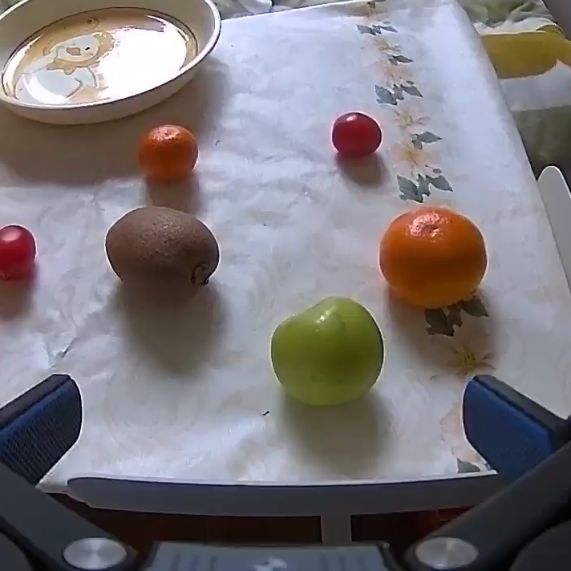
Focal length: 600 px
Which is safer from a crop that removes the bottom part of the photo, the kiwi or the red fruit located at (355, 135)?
the red fruit

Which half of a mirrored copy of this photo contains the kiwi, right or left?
right

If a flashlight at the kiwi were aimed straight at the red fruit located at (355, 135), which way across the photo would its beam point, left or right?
right

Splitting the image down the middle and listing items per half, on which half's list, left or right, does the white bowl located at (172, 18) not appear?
right

